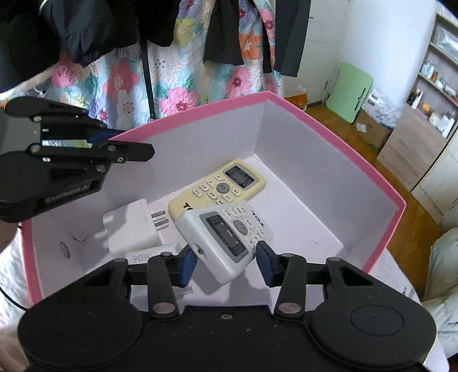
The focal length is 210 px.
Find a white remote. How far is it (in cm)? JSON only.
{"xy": [223, 235], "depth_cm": 13.0}
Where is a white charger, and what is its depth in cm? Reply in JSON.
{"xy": [131, 226], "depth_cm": 20.8}
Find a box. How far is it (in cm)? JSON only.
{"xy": [372, 132], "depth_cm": 158.1}
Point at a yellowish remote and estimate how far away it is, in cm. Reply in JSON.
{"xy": [236, 182], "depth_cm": 26.1}
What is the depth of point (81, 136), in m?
0.15
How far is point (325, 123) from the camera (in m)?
1.79
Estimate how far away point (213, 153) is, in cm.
26.0
